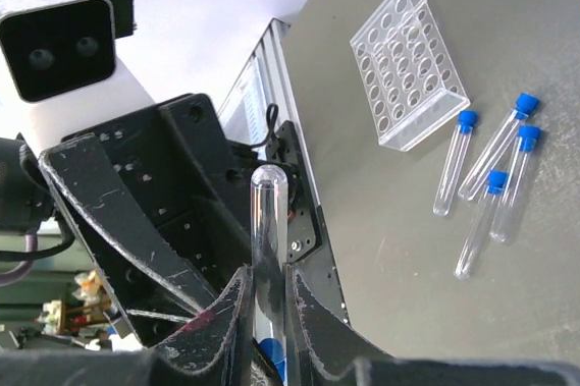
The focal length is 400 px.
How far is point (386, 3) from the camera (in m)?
0.383
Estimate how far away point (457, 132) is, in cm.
33.1
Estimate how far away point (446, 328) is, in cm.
32.6
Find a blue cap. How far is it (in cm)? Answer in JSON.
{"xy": [525, 104], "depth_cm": 28.0}
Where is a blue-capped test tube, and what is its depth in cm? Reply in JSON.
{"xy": [528, 134], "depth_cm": 27.6}
